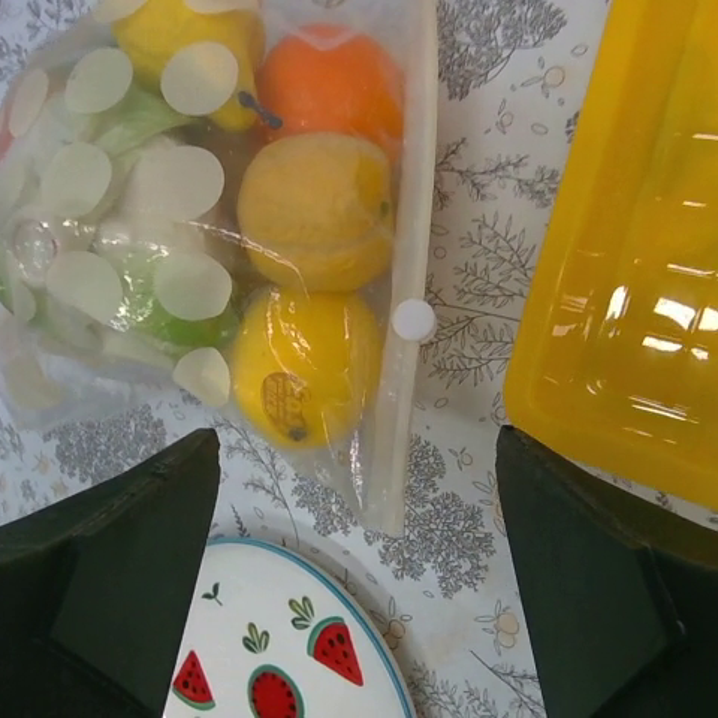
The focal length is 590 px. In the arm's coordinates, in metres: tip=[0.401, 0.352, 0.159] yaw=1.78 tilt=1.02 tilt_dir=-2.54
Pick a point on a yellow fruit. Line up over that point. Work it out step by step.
Yellow fruit: pixel (317, 216)
Going straight down, the gripper lands at: (523, 417)
Offset right in the picture: about -0.042 m
Offset up in the picture: about 0.073 m
Picture right, in the arm's axes = (cos(yaw), sin(yaw)) = (cos(1.78), sin(1.78)) = (-0.208, 0.978)
Picture up, in the arm's axes = (-sin(yaw), cos(yaw)) = (-0.978, -0.208)
Move = offset right * picture right + offset up * picture up = -0.042 * (-0.208, 0.978) + 0.073 * (-0.978, -0.208) = (-0.063, -0.056) m
New position = tip + move = (0.401, 0.352) + (-0.063, -0.056) = (0.338, 0.296) m
Length of the move = sqrt((-0.063)^2 + (-0.056)^2) = 0.084 m
Lined up already (within 0.02 m)? 0.084 >= 0.02, so no
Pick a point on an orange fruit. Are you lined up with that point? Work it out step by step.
Orange fruit: pixel (326, 78)
Going straight down, the gripper lands at: (523, 417)
Offset right in the picture: about -0.048 m
Offset up in the picture: about 0.131 m
Picture right, in the arm's axes = (cos(yaw), sin(yaw)) = (cos(1.78), sin(1.78)) = (-0.208, 0.978)
Picture up, in the arm's axes = (-sin(yaw), cos(yaw)) = (-0.978, -0.208)
Move = offset right * picture right + offset up * picture up = -0.048 * (-0.208, 0.978) + 0.131 * (-0.978, -0.208) = (-0.118, -0.074) m
New position = tip + move = (0.401, 0.352) + (-0.118, -0.074) = (0.283, 0.278) m
Length of the move = sqrt((-0.118)^2 + (-0.074)^2) = 0.139 m
Lined up (within 0.02 m)? 0.139 >= 0.02, so no
